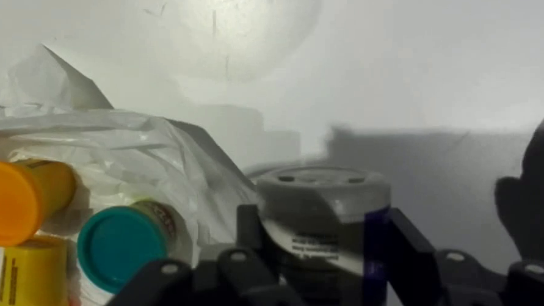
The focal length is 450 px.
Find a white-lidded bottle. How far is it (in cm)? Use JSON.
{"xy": [325, 203], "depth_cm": 14.0}
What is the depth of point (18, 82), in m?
0.29
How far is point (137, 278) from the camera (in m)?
0.11
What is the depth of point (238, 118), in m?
0.28
